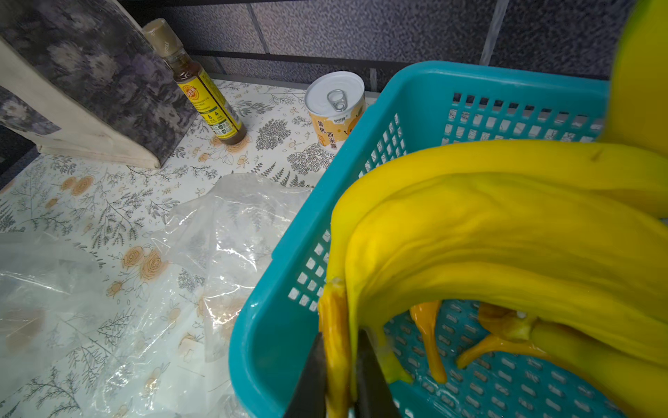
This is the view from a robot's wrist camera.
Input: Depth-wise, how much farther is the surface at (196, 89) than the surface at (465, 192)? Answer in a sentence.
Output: From the viewpoint, the surface at (196, 89) is farther than the surface at (465, 192) by approximately 20.4 centimeters.
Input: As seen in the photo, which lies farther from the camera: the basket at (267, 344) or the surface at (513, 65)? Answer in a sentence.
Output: As for the basket at (267, 344) and the surface at (513, 65), the farther away is the surface at (513, 65).
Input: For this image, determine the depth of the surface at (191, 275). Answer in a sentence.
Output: The z-distance from the camera to the surface at (191, 275) is 27.9 centimeters.
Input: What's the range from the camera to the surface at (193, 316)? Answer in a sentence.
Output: From the viewpoint of this photo, the surface at (193, 316) is 25.4 centimeters away.
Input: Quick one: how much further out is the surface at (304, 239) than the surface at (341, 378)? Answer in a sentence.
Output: Along the optical axis, the surface at (304, 239) is offset behind the surface at (341, 378) by 8.5 centimeters.
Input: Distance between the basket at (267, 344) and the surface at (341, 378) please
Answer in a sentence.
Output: Measured point to point, the basket at (267, 344) and the surface at (341, 378) are 8.3 centimeters apart.
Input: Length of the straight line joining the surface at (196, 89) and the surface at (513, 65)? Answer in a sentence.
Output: The surface at (196, 89) and the surface at (513, 65) are 40.8 centimeters apart.
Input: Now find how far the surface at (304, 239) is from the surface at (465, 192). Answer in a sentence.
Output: The vector from the surface at (465, 192) to the surface at (304, 239) has a length of 9.5 centimeters.
